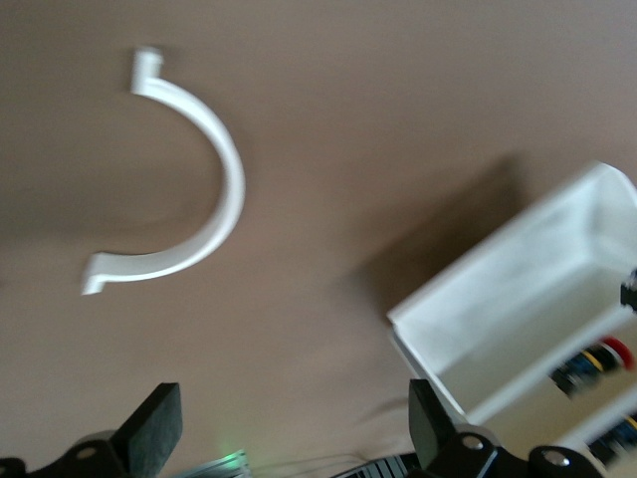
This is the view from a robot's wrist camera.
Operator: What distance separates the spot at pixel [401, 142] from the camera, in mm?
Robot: 362 millimeters
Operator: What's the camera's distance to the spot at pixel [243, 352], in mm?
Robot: 451 millimeters
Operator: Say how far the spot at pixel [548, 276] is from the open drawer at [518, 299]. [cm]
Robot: 4.6 centimeters
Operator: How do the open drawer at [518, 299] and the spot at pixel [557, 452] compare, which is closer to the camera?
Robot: the spot at pixel [557, 452]
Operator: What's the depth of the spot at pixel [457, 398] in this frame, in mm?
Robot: 445 millimeters
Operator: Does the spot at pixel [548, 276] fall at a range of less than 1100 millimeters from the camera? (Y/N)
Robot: Y
